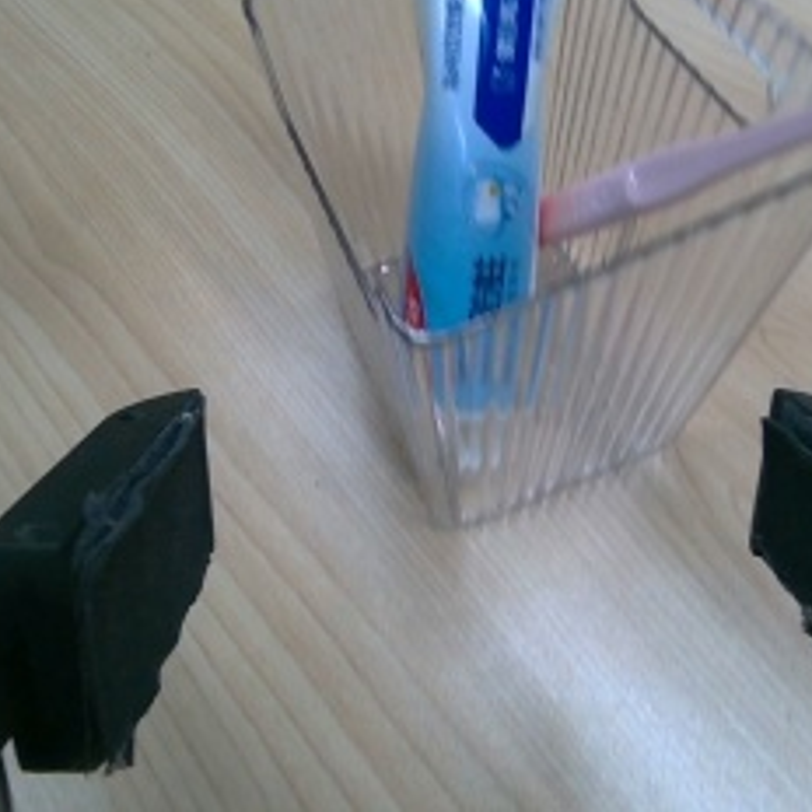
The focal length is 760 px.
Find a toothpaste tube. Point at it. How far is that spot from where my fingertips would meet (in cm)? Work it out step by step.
Where the fingertips would meet: at (478, 435), depth ≈ 11.2 cm
Toothpaste tube: at (488, 12), depth ≈ 15.4 cm
Ahead = object depth - fingertip depth = 15.4 - 11.2 = 4.2 cm
Right of the fingertips ≈ 0.5 cm
Down from the fingertips ≈ -8.4 cm
Straight-line distance = √(ahead² + right² + down²) = √(4.2² + 0.5² + (-8.4)²) = 9.4 cm
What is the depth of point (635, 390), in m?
0.178
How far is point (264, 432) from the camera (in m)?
0.237
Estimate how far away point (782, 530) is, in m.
0.091
